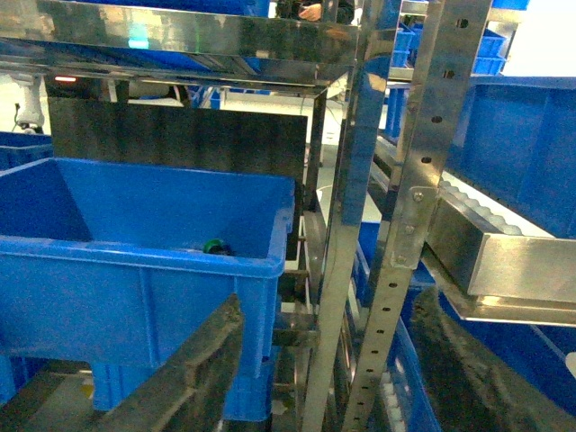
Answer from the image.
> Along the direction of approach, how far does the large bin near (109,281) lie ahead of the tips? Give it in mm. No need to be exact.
214
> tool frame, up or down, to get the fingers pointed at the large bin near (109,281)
down
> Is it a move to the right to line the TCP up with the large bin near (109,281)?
No
